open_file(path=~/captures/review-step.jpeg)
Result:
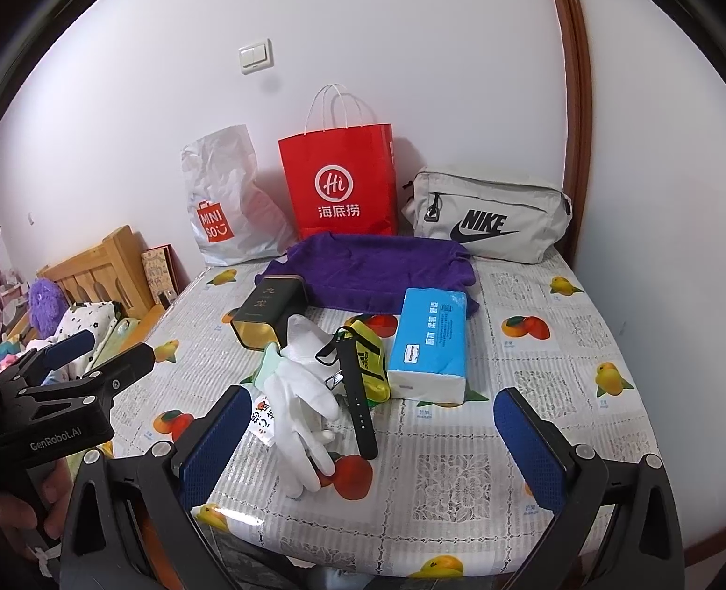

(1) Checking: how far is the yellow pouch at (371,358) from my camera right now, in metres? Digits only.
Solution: 0.363
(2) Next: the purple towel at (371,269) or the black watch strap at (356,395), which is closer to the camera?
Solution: black watch strap
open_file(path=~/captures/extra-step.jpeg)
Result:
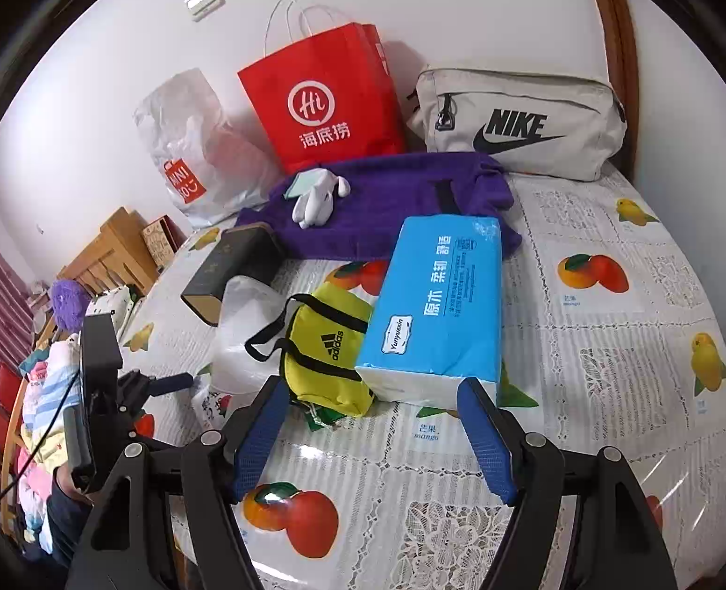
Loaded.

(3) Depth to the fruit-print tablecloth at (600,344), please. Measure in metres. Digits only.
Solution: 0.173
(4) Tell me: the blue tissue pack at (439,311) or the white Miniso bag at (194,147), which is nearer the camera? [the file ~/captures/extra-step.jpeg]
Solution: blue tissue pack
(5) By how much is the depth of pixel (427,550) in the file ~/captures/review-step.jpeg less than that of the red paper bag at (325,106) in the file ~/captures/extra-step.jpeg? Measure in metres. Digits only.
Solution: 0.216
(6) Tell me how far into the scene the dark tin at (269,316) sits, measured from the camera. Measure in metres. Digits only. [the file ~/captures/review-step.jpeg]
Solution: 0.393
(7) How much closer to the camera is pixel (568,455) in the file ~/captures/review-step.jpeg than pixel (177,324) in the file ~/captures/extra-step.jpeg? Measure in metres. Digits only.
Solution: 0.306
